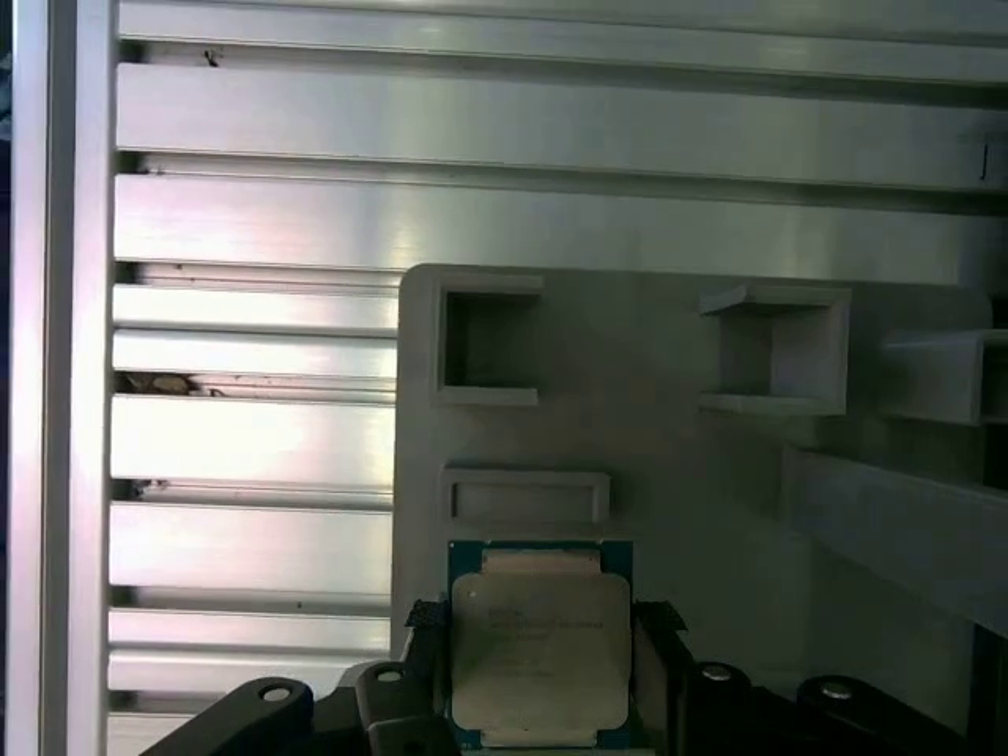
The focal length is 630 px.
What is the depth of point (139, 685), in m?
0.23
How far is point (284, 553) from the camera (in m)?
0.23
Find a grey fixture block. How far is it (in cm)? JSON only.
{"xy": [781, 331], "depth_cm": 21.5}
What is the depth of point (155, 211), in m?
0.22
